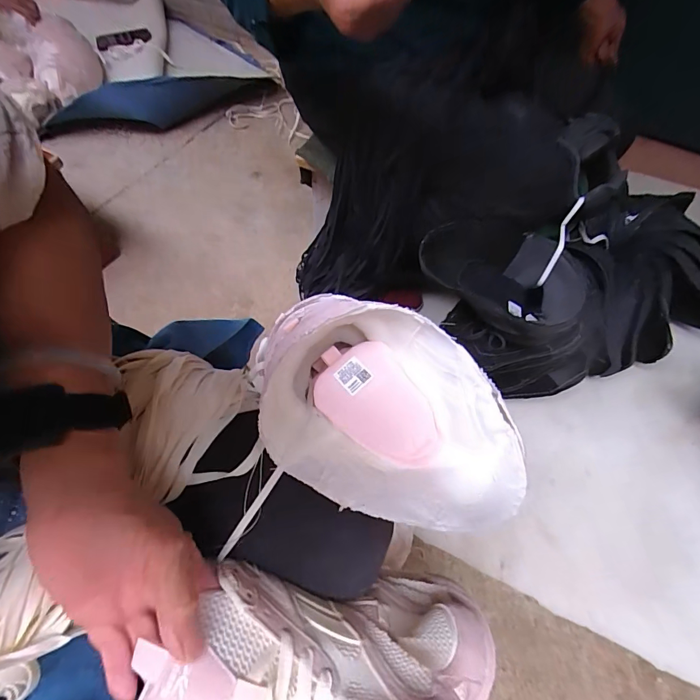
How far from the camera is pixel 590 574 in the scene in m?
0.624

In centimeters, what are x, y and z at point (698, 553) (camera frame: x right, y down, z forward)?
(54.2, 31.7, 63.3)

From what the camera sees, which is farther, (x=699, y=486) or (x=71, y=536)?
(x=699, y=486)

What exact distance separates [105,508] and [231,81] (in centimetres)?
127.6

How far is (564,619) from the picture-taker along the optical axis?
23.30 inches

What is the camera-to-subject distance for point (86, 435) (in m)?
0.230

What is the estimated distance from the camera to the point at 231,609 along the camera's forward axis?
248 mm

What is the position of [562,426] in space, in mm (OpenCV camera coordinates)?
(379, 136, 728)

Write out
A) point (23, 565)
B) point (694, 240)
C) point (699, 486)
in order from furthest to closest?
point (694, 240) > point (699, 486) > point (23, 565)

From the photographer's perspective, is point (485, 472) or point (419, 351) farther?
point (419, 351)

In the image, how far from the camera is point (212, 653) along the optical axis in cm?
22.6

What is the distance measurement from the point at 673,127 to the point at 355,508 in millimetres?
1574

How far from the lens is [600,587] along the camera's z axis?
613 mm

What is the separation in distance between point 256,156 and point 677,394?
3.565ft

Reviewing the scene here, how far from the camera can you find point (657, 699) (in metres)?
0.551

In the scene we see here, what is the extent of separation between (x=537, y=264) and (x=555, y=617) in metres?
0.512

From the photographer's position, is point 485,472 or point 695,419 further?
point 695,419

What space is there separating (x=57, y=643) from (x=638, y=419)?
85.3 centimetres

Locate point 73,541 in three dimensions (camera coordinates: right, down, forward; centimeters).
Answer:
(-15.2, 10.5, 22.4)

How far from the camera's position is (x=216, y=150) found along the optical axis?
3.650ft

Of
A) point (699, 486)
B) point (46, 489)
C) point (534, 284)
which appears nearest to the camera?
point (46, 489)

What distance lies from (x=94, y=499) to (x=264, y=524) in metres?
0.115

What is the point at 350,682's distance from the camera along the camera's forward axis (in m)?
0.236
